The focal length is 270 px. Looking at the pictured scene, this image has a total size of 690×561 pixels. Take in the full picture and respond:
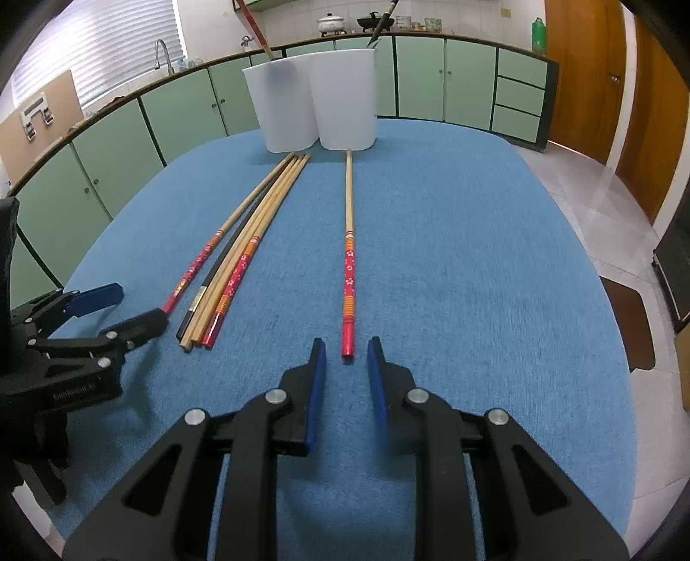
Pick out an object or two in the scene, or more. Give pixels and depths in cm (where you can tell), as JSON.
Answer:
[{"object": "red-handled utensil", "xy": [255, 26]}, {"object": "lone chopstick", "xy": [348, 255], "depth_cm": 16.9}, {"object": "blue tablecloth", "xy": [453, 258], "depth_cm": 16.4}]

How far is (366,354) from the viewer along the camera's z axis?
0.423 feet

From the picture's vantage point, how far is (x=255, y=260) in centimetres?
18.1

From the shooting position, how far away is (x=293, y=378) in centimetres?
8.9

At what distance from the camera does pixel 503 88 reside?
120.9cm

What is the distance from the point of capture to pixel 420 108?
162.9cm

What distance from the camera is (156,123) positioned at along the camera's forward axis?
94.4 centimetres

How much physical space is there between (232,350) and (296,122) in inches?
10.53

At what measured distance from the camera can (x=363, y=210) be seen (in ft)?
0.671

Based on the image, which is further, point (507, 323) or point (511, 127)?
point (511, 127)

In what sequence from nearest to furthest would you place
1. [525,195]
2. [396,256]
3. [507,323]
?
[507,323], [396,256], [525,195]

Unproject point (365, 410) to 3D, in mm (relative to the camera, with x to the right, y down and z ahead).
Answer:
(9, 58, 111)

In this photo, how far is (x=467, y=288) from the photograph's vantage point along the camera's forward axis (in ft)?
0.486

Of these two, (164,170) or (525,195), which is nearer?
(525,195)

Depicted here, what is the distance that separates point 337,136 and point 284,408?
11.40 inches

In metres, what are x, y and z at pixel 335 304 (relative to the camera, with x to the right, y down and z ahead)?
(-0.006, 0.012, 0.150)

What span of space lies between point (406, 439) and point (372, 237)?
0.464ft

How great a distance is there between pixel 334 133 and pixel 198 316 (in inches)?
9.58
